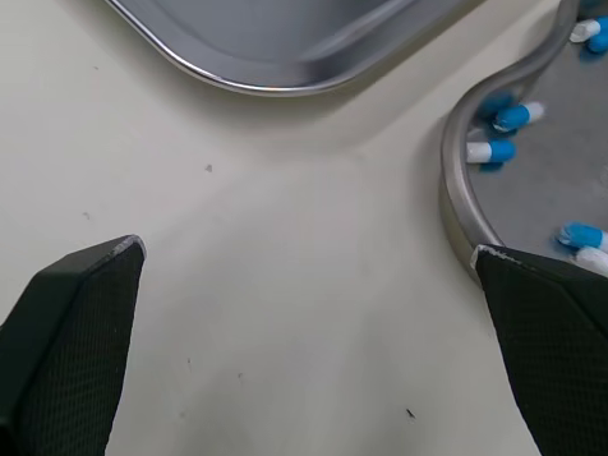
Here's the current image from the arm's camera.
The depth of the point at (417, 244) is 16.3 cm.
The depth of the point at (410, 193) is 17.1 cm.
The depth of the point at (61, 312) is 6.5 cm.
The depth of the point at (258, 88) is 15.2 cm.
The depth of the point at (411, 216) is 16.7 cm.
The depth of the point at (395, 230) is 16.4 cm.
